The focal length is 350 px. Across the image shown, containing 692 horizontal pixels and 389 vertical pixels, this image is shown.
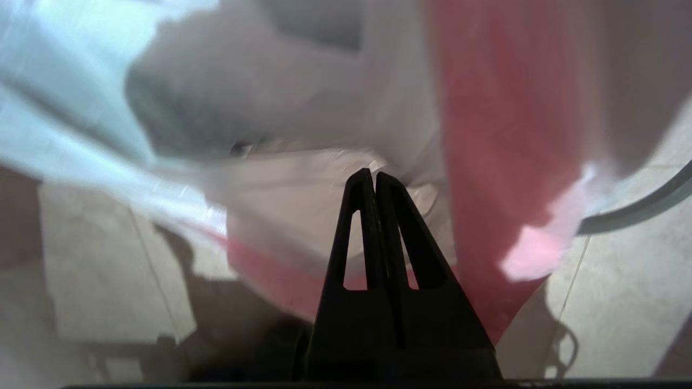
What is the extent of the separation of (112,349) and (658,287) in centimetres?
87.5

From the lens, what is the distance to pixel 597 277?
0.467 meters

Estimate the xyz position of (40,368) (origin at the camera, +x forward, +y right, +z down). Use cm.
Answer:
(67.2, -59.1, 33.2)

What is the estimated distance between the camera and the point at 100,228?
1.624 ft

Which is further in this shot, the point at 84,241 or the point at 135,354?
the point at 135,354

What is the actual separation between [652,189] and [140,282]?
704 millimetres

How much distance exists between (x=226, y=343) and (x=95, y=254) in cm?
24.9

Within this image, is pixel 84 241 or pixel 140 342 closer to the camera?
pixel 84 241

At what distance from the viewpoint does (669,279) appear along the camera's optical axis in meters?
0.459

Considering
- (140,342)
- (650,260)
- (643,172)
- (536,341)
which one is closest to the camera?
(643,172)

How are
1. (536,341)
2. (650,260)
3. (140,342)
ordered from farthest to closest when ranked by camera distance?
(140,342)
(536,341)
(650,260)

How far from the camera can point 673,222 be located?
41.8 cm

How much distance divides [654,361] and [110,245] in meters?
0.844

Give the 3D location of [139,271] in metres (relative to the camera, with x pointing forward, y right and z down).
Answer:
(0.530, -0.316, 0.114)

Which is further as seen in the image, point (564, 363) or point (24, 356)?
point (24, 356)

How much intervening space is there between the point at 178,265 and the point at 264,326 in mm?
167

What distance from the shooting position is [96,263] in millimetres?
529

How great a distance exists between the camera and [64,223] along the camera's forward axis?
49.6 cm

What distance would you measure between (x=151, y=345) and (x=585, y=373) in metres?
0.737

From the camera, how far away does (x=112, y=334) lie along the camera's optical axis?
60.9 centimetres

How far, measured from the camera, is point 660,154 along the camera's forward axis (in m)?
0.381

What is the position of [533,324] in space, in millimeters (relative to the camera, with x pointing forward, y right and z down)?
(519, 280, 192)

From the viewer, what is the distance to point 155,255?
0.511 meters
